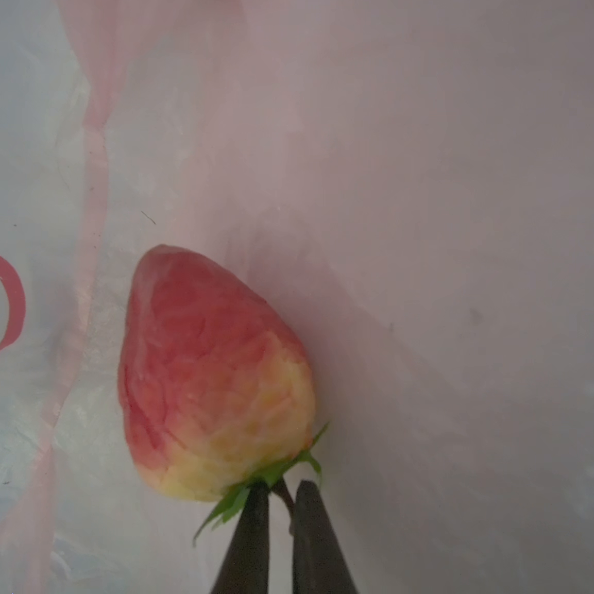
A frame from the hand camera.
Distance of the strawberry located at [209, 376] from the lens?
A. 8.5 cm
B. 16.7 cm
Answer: A
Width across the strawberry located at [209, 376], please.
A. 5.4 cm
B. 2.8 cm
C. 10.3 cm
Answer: A
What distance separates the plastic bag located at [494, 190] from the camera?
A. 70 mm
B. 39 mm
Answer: A
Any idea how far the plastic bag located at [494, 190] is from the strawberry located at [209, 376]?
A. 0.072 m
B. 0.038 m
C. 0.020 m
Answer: A
